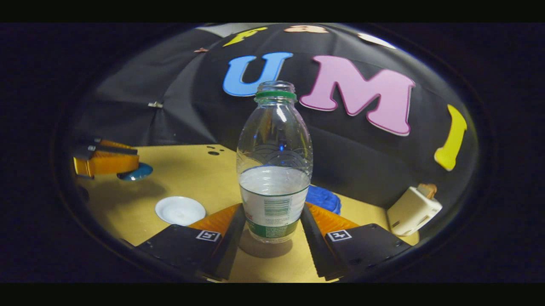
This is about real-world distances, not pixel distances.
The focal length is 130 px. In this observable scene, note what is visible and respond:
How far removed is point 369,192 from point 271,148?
51.4 cm

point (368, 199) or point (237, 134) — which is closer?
point (368, 199)

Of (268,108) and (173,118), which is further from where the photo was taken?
(173,118)

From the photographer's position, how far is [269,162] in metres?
0.091

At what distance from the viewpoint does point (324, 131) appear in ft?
1.331

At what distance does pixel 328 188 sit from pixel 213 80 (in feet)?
2.611

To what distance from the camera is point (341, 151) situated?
40.1 cm

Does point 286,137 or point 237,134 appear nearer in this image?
point 286,137

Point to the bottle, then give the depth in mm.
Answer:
(274, 170), 92 mm

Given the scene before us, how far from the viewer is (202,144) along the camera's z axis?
25.62 inches

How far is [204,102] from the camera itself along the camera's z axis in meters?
0.520

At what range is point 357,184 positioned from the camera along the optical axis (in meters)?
0.408

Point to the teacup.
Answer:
[180,210]

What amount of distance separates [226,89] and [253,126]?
583 mm

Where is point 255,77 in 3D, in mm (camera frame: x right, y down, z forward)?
(-77, -427, 433)

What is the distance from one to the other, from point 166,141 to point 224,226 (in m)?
0.833

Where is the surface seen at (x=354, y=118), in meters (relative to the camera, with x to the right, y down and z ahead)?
(0.270, -0.168, 0.336)

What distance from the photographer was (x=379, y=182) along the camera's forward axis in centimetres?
35.2

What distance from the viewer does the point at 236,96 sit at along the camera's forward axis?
530 mm
